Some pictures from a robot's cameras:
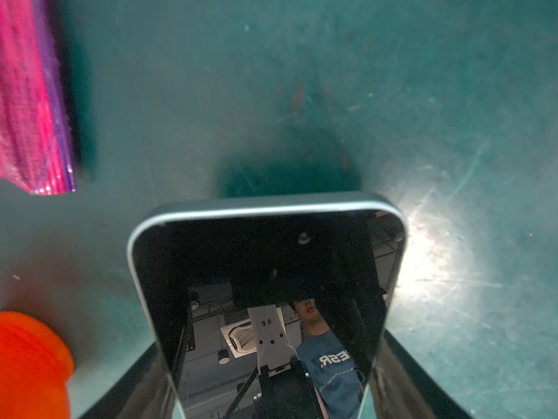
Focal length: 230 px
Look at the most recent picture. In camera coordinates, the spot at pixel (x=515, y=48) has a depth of 6.1 cm.
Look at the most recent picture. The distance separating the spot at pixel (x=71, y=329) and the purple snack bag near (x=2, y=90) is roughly 11.0 cm.
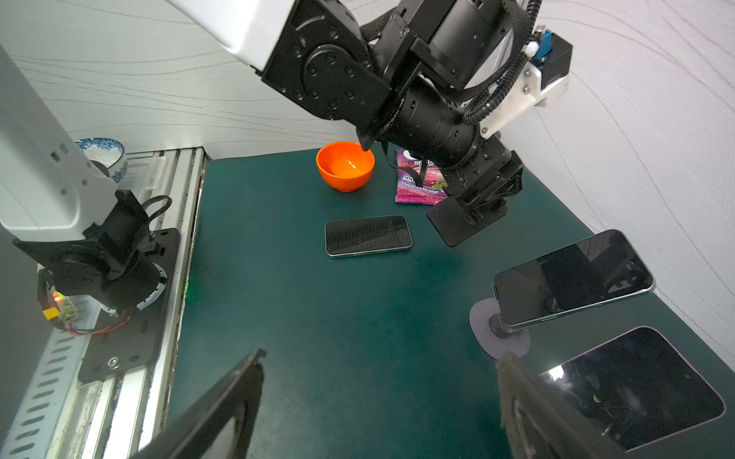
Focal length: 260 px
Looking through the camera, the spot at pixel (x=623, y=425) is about 22.6 cm away.
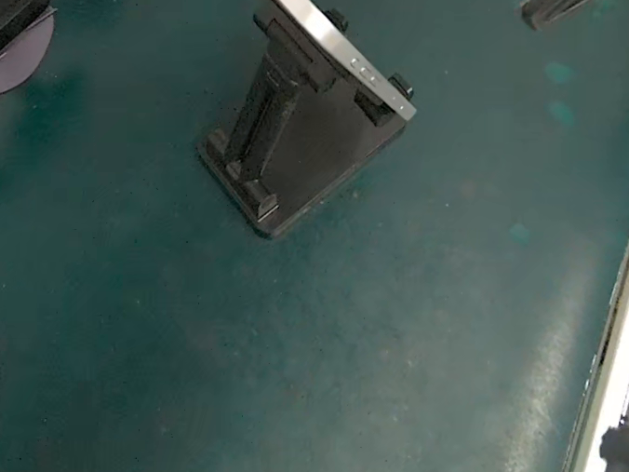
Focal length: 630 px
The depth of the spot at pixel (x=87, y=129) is 36.7 cm.
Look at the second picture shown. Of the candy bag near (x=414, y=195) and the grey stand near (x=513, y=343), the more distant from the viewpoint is the candy bag.
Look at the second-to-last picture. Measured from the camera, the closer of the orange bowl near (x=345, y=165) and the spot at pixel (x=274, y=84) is the spot at pixel (x=274, y=84).
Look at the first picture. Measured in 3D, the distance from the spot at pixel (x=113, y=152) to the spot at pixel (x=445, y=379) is 15.8 cm.
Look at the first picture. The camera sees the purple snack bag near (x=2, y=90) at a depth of 6.3 cm.
